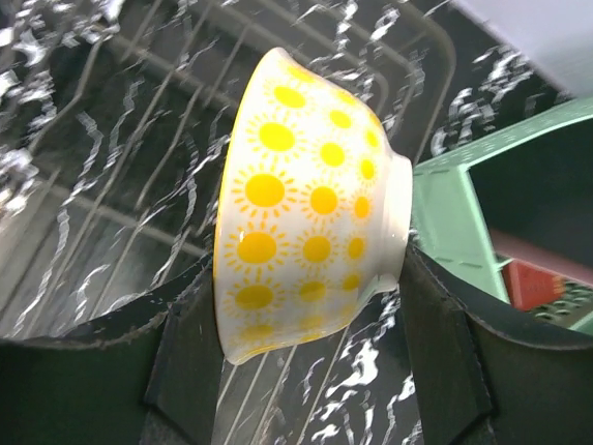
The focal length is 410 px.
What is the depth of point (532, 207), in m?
0.326
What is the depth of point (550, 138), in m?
0.395
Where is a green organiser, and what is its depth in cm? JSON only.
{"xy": [447, 217], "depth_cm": 33.0}
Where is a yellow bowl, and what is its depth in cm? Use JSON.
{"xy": [316, 197], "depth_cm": 11.1}
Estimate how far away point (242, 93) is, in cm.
32.7
